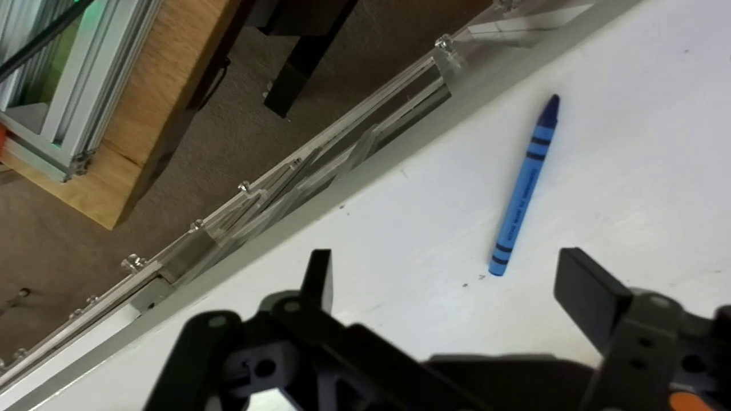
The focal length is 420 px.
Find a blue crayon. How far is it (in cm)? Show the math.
Position in the image: (544, 130)
Endpoints: (494, 274), (556, 95)
Span in the image = sqrt((556 - 494)^2 + (274 - 95)^2) = 189 px
Physical span ≈ 8.7 cm
Depth = focal length * physical span / span in the image = 420 * 8.7 / 189 = 19.3 cm
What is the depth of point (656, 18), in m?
0.164
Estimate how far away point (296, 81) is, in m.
1.079
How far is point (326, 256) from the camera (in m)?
0.147
